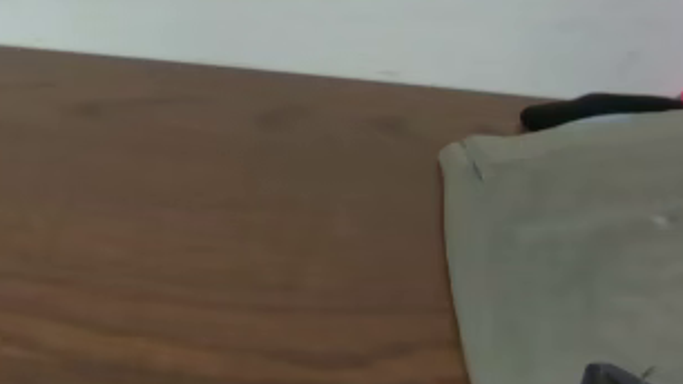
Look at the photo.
Figure out the depth difference between point (503, 132) and the closer point (652, 313)
(A) 5.3 cm
(B) 2.6 cm
(C) 10.5 cm
(D) 21.1 cm
=> D
Figure out the depth difference between point (326, 92) and the closer point (400, 318)
(A) 29.7 cm
(B) 21.1 cm
=> B
Figure out the depth difference between point (161, 137) and the closer point (74, 269)
(A) 21.3 cm
(B) 35.5 cm
(C) 12.8 cm
=> C
Distance of point (161, 137) relative to point (503, 132)?
(A) 25.7 cm
(B) 13.1 cm
=> A
